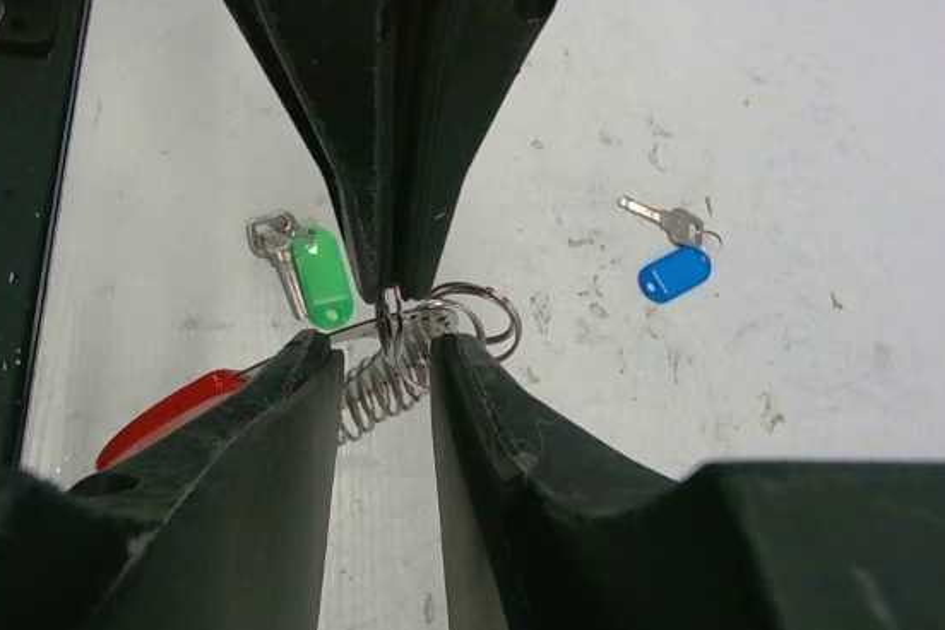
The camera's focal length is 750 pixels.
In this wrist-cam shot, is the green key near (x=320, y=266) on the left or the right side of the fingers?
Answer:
That's left.
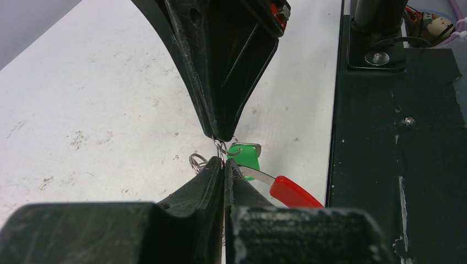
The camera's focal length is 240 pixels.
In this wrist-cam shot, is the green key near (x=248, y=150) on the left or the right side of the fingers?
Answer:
That's right.
